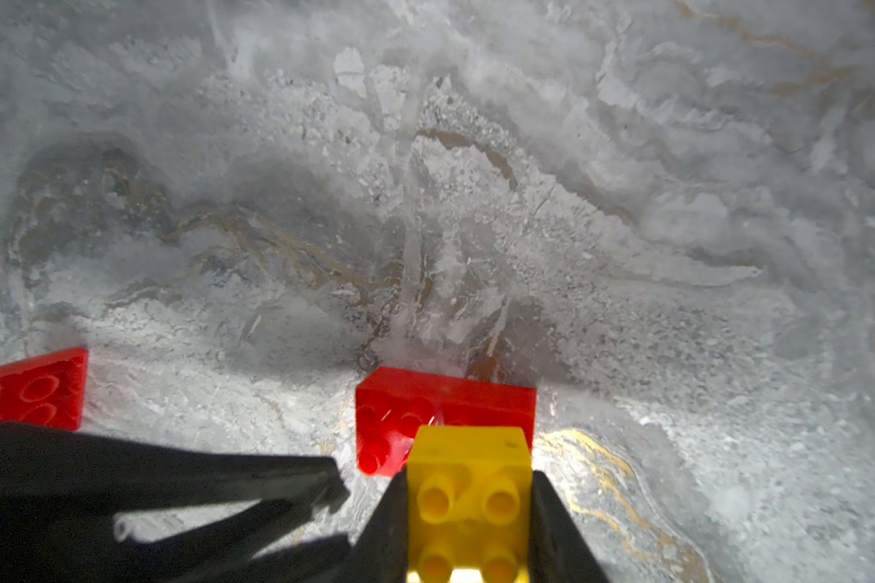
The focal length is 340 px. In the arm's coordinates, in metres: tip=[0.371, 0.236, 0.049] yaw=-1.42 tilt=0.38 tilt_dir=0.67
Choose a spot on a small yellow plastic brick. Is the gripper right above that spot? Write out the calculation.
Small yellow plastic brick: pixel (468, 468)
Where the gripper would land: (475, 492)
Offset right in the image ≈ 0.000 m
Offset up in the image ≈ 0.013 m
Image right, in the arm's axes = (cos(yaw), sin(yaw)) = (cos(-1.42), sin(-1.42)) = (0.150, -0.989)
Image up, in the arm's axes = (-sin(yaw), cos(yaw)) = (0.989, 0.150)
Move = offset right × image right + offset up × image up = 0.000 × (0.150, -0.989) + 0.013 × (0.989, 0.150) = (0.013, 0.002) m
Goal = tip + move = (0.371, 0.236) + (0.013, 0.002) = (0.384, 0.238) m
Distance to move = √(0.013² + 0.002²) = 0.013 m
Lined up (within 0.02 m)? 0.013 < 0.02, so yes
